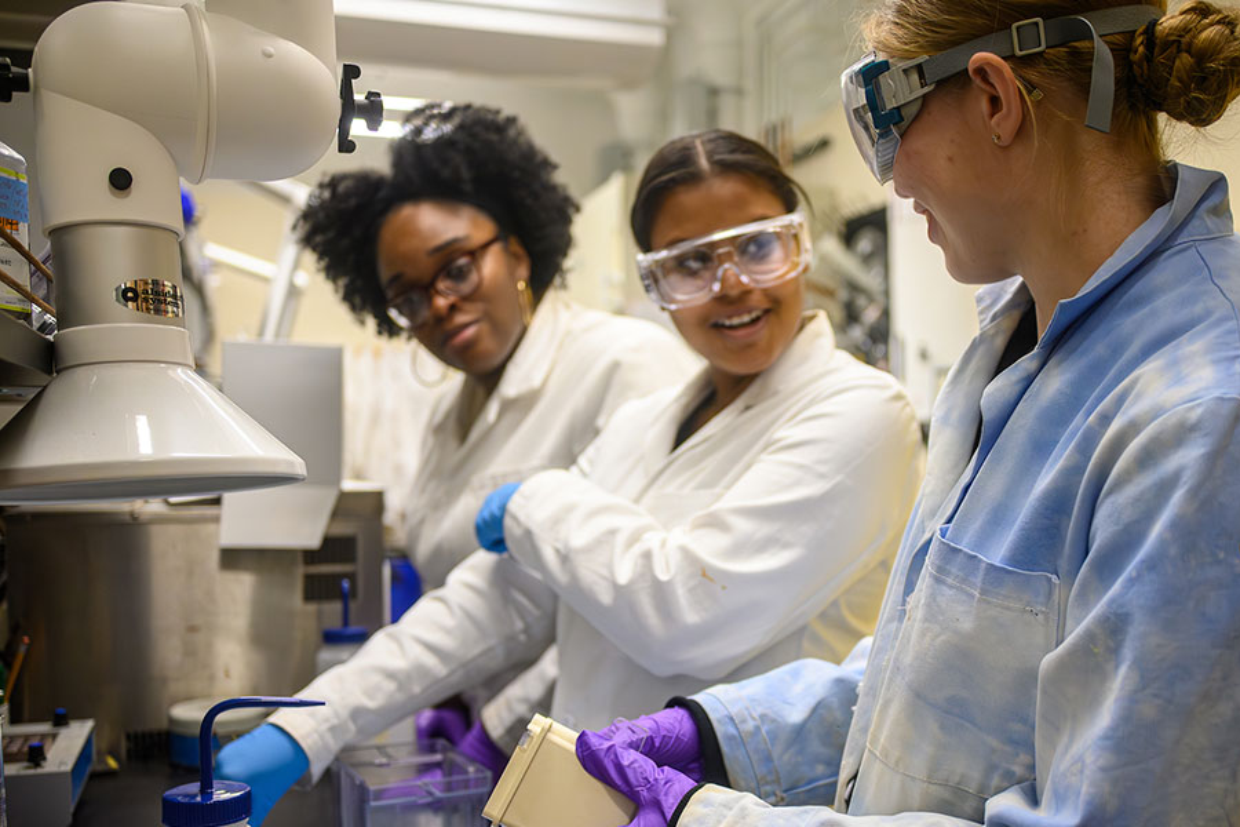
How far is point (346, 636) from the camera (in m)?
1.947
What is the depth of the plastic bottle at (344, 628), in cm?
194.7
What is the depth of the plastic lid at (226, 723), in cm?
167.6
